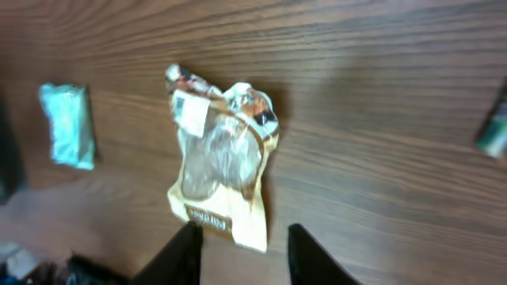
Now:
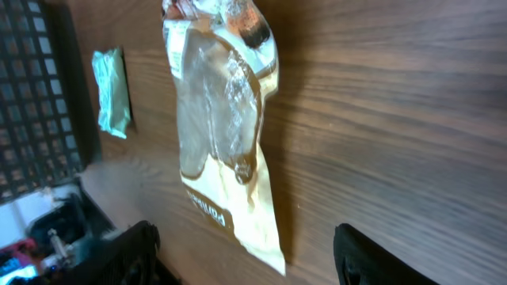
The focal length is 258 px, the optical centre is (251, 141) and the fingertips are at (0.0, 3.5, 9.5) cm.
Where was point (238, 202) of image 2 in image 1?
[239, 212]
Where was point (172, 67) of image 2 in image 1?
[186, 126]
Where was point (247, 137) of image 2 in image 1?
[253, 174]
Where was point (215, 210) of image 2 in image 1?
[216, 219]
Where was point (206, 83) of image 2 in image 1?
[225, 143]
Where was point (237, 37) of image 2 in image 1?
[251, 118]
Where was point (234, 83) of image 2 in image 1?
[248, 144]
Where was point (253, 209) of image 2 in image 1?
[252, 214]
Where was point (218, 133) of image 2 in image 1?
[231, 172]
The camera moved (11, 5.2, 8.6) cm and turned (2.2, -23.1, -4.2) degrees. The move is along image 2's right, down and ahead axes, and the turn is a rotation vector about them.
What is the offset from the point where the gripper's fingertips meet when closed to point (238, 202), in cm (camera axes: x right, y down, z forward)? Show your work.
In image 1: (239, 212)
Lens distortion: small
Corrected for the turn = (239, 212) rotated by (-2.2, 23.1, 4.2) degrees = (341, 231)
Parallax in x = 341 − 238 = 103 px
Pixels from centre = 341 − 251 = 90 px
Depth = (focal length × move right − pixels from centre × move ahead) ÷ parallax = (258 × 11 − 90 × 8.6) ÷ 103 = (2838 − 774) ÷ 103 = 2064 ÷ 103 = 20.0 cm
Right of the camera = (x − centre x) × depth ÷ focal length = (238 − 251) × 20.0 ÷ 258 = -1.0 cm
Down from the camera = (y − centre y) × depth ÷ focal length = (202 − 141) × 20.0 ÷ 258 = 4.7 cm
From the fingertips = (right, down, depth) − fingertips = (-1.0, 4.7, 20.0) − (0.0, 3.5, 9.5) = (-1.0, 1.2, 10.5) cm
Between the fingers? no
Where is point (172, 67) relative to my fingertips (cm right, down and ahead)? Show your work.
In image 1: (186, 126)
Lens distortion: small
Corrected for the turn = (186, 126) rotated by (-2.2, 23.1, 4.2) degrees = (293, 135)
Parallax in x = 293 − 172 = 121 px
Pixels from centre = 293 − 251 = 42 px
Depth = (focal length × move right − pixels from centre × move ahead) ÷ parallax = (258 × 11 − 42 × 8.6) ÷ 121 = (2838 − 361.2) ÷ 121 = 2476.8 ÷ 121 = 20.5 cm
Right of the camera = (x − centre x) × depth ÷ focal length = (172 − 251) × 20.5 ÷ 258 = -6.3 cm
Down from the camera = (y − centre y) × depth ÷ focal length = (67 − 141) × 20.5 ÷ 258 = -5.9 cm
From the fingertips = (right, down, depth) − fingertips = (-6.3, -5.9, 20.5) − (0.0, 3.5, 9.5) = (-6.3, -9.4, 11.0) cm
Between the fingers? no
